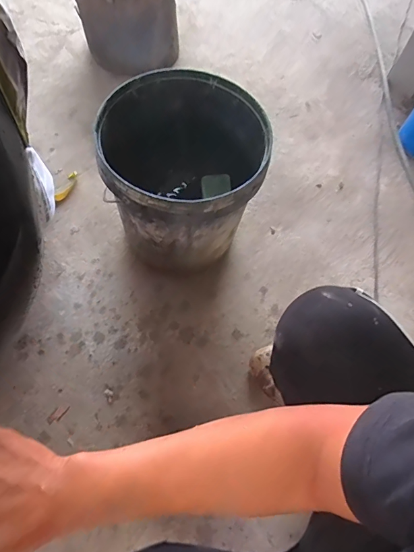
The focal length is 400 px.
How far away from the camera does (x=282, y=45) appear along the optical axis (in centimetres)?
125.6

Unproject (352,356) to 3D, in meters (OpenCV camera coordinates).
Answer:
(0.147, 0.082, 0.409)

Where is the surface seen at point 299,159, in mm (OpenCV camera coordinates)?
(253, -322, 1097)

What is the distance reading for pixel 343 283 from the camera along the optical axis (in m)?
0.931

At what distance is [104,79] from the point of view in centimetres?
115.6

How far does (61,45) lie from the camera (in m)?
1.182

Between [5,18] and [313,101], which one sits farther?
[313,101]

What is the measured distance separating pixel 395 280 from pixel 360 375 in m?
0.612

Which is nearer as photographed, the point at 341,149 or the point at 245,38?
the point at 341,149

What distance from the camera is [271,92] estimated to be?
3.917 ft

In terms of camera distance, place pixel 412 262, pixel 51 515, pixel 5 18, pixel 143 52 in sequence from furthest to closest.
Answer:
pixel 143 52
pixel 412 262
pixel 5 18
pixel 51 515

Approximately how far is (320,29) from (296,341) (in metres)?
1.275

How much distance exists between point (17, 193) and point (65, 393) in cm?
52.2

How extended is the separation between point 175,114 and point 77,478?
0.665 meters

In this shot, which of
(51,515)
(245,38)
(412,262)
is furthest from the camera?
(245,38)

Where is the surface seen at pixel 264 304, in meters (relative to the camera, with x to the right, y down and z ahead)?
(0.129, 0.064, 0.902)

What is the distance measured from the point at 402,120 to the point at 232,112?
27.66 inches

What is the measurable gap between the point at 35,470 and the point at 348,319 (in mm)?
325

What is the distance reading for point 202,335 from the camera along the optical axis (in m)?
0.830

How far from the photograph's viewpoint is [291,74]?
3.952ft

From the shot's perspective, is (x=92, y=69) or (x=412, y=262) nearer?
(x=412, y=262)

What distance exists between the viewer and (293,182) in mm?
1061

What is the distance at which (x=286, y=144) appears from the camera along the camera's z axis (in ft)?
3.611
